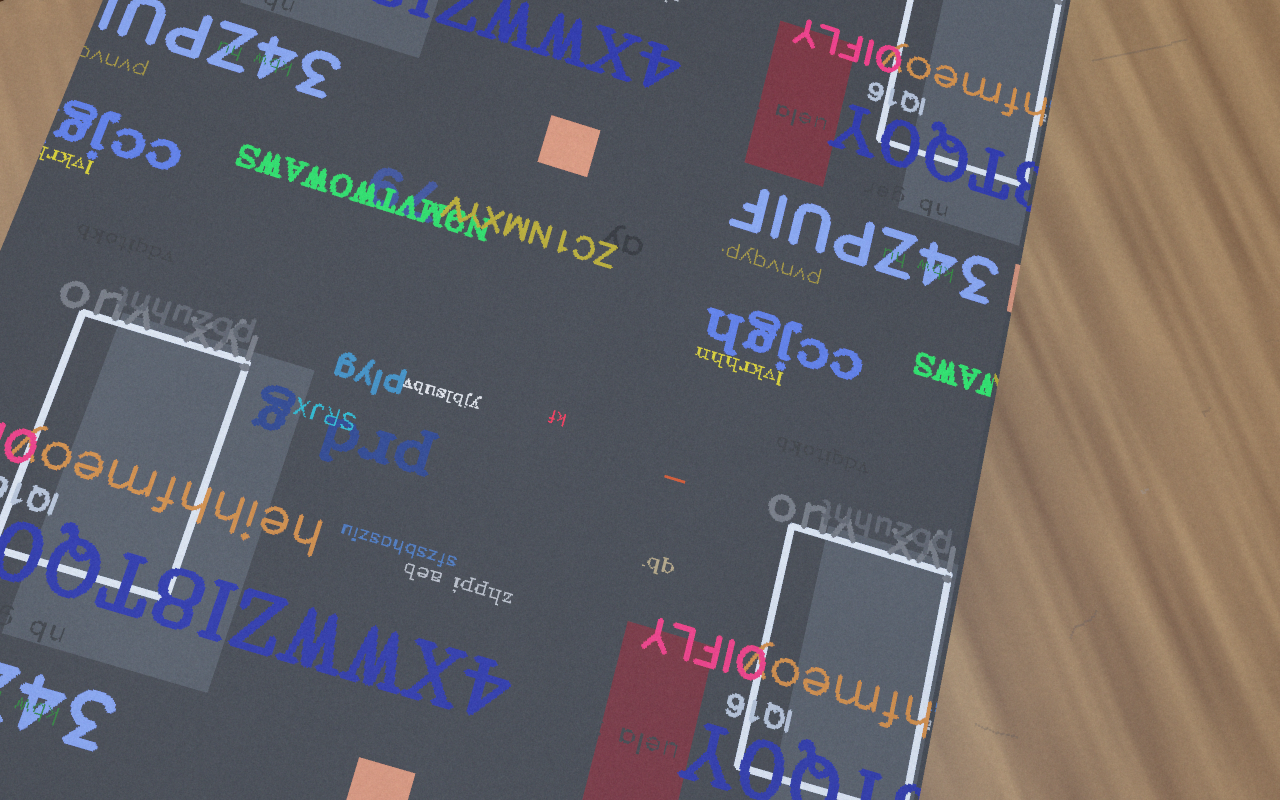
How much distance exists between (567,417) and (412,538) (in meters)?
0.030

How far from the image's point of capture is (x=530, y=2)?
0.388 m

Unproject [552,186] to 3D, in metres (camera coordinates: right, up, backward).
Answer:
(-0.013, 0.032, -0.375)

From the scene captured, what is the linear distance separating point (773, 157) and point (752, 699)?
0.290ft

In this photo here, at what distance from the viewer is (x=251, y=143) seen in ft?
1.206

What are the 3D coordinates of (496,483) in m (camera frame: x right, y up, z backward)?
(-0.020, -0.012, -0.353)

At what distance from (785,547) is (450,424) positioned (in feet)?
0.169

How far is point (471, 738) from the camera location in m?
0.337

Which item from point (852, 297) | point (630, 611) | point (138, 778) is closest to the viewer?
point (138, 778)

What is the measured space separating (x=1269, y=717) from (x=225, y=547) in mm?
166

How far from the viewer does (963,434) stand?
0.371 meters

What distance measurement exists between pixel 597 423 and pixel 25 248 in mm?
86

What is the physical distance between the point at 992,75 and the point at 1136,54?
5.0 cm

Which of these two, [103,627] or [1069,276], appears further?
[1069,276]

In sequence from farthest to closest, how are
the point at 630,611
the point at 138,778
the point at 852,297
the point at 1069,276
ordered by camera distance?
the point at 1069,276 > the point at 852,297 > the point at 630,611 > the point at 138,778

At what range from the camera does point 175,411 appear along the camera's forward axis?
0.348 m

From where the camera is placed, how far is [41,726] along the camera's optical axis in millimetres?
326

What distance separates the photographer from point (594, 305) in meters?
0.368

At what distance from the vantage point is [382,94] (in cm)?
37.6

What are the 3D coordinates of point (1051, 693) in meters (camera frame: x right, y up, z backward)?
(0.064, -0.046, -0.384)

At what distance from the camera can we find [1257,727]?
38.8cm

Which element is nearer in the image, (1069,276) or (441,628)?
(441,628)

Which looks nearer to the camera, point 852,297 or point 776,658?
point 776,658
